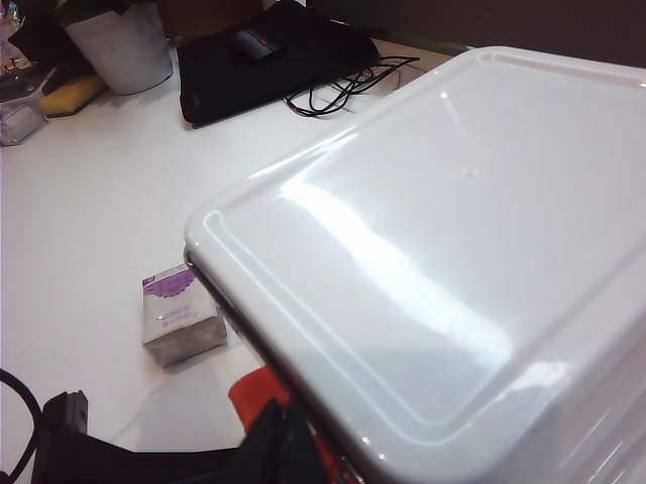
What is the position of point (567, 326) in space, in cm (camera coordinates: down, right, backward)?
(1.9, 5.2, -10.0)

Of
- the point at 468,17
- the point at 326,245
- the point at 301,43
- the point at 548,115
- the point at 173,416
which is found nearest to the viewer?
the point at 326,245

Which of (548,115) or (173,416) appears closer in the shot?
(548,115)

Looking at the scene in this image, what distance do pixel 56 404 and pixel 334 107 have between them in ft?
1.515

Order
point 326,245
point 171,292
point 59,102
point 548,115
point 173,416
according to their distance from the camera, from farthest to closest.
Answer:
point 59,102 > point 171,292 > point 173,416 > point 548,115 > point 326,245

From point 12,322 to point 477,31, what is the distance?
0.574 m

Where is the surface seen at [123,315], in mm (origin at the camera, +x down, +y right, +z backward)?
(61, -169, -379)

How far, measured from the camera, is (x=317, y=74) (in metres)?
0.625

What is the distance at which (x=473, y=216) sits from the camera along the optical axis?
13.3cm

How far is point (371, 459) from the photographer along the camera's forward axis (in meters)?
0.086

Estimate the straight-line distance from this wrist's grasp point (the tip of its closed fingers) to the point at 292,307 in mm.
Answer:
32

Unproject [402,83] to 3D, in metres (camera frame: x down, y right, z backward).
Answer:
(-0.199, 0.093, -0.581)

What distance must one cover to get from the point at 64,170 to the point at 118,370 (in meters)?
0.408

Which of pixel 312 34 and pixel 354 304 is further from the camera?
pixel 312 34

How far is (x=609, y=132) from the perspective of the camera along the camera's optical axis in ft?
0.483

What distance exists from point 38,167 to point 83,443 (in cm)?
62.0

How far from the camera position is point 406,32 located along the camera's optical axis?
2.133 ft

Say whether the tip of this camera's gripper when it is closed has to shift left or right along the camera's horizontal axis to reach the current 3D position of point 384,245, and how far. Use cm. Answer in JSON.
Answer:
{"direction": "right", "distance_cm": 2.5}

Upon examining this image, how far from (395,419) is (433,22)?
1.999 feet

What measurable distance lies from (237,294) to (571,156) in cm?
11.0

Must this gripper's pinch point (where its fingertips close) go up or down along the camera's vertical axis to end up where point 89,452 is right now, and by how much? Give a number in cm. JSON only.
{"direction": "down", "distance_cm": 3.5}

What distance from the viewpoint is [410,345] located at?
103mm

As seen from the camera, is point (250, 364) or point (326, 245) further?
point (250, 364)

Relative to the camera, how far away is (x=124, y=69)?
2.524 feet

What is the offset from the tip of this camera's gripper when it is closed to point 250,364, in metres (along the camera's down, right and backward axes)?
(0.047, -0.044, -0.214)

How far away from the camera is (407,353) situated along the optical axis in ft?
0.332

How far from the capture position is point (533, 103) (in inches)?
6.72
